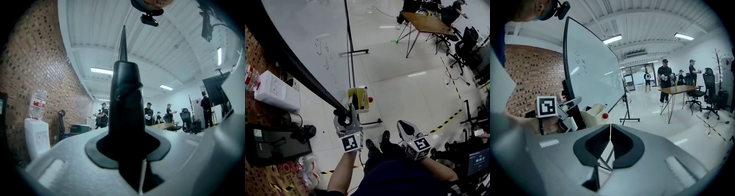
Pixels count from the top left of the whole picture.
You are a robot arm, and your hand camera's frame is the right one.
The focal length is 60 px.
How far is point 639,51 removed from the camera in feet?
8.764

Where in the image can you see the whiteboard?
(591, 65)

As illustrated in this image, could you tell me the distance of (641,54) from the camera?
256.9cm

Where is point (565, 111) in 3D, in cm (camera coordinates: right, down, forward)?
(-16.1, 5.0, 16.0)

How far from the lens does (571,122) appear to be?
0.594 feet

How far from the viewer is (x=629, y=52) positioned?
8.836 ft

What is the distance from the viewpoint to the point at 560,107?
0.464 ft

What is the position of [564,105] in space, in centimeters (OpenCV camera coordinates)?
(-16.5, 2.9, 16.3)

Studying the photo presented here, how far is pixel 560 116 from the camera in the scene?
0.140 meters

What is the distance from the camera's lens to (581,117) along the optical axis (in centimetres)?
23.1

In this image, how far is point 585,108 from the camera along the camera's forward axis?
0.254 m
